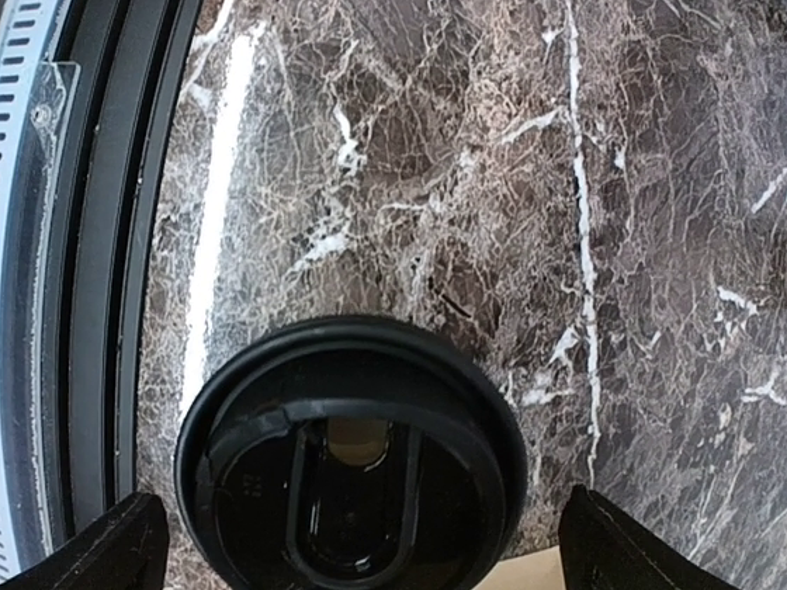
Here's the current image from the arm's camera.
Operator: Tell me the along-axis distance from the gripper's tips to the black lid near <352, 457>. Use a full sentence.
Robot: Counting only the direction the gripper points, the black lid near <352, 457> is ahead of the jaw tips by 0.9 cm.
